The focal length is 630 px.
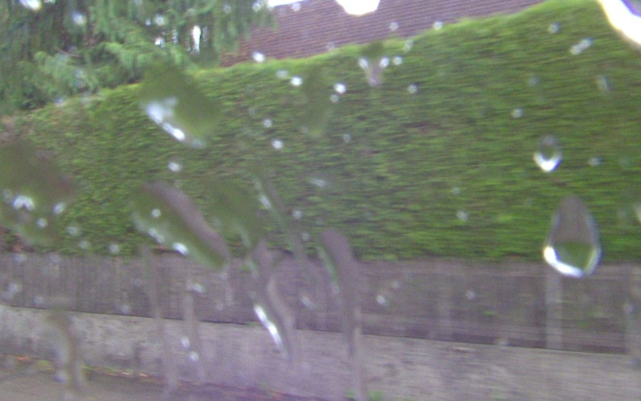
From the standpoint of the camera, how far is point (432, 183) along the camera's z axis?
4.27 metres

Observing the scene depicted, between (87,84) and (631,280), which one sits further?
(87,84)

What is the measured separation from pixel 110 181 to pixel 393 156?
2.92 metres

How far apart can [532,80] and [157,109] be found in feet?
10.6

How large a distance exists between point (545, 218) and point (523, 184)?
0.25 m

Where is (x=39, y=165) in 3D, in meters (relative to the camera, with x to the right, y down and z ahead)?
(-2.90, -0.34, 6.47)

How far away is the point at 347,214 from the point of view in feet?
15.1

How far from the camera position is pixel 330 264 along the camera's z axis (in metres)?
4.73

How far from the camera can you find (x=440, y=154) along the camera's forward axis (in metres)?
4.24

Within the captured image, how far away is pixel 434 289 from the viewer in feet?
14.2

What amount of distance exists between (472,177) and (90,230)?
3.79 meters

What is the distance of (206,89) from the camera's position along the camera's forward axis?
17.6 ft

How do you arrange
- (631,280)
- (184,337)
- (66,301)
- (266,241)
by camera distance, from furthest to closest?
1. (66,301)
2. (184,337)
3. (266,241)
4. (631,280)

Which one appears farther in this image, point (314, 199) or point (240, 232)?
point (240, 232)

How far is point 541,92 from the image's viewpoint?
3.97 m

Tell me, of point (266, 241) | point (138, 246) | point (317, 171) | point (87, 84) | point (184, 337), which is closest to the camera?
point (317, 171)

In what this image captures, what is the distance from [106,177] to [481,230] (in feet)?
11.8

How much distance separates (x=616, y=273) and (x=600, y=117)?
898 millimetres

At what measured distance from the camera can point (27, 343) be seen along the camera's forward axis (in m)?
6.49

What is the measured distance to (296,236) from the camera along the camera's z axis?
4.83 m

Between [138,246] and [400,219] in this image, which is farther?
[138,246]

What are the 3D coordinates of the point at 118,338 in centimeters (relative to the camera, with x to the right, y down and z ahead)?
(-190, 124, 580)

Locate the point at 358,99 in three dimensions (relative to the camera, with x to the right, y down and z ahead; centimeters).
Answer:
(28, -70, 459)
